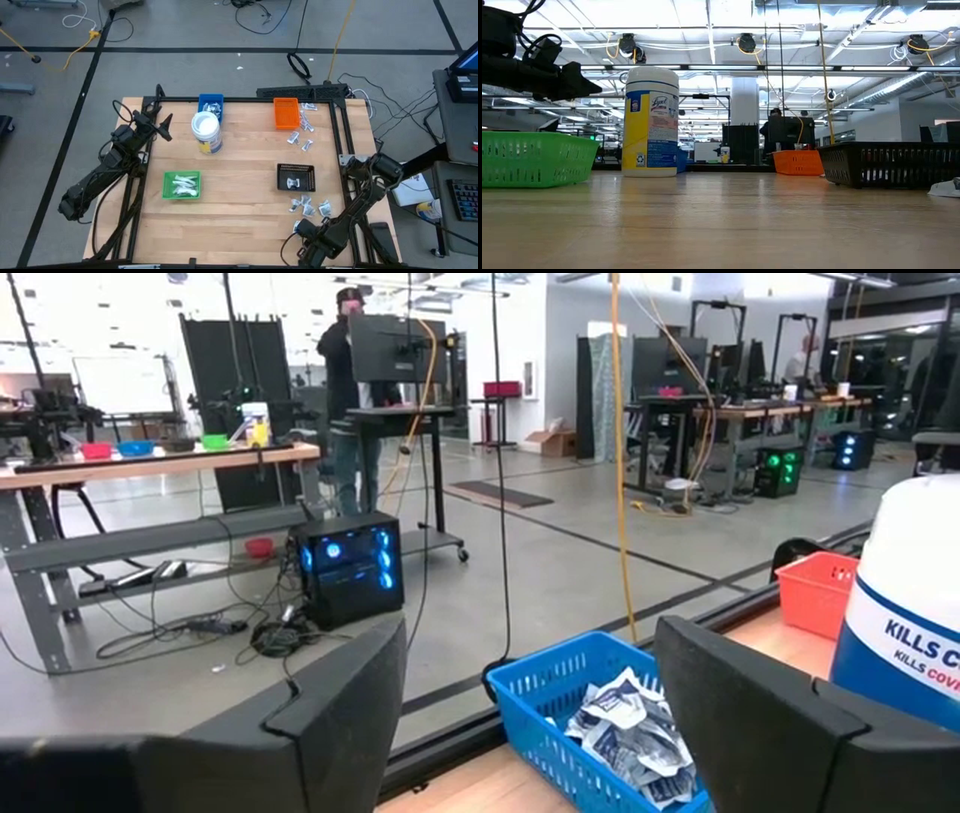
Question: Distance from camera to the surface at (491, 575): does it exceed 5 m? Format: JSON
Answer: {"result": false}

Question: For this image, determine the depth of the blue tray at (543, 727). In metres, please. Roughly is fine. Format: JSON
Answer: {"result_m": 0.3}

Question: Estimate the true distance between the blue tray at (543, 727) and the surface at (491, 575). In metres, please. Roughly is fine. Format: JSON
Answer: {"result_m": 2.3}

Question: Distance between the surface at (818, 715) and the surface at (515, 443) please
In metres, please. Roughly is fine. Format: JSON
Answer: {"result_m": 5.6}

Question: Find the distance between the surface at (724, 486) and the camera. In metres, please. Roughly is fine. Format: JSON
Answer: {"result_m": 3.7}

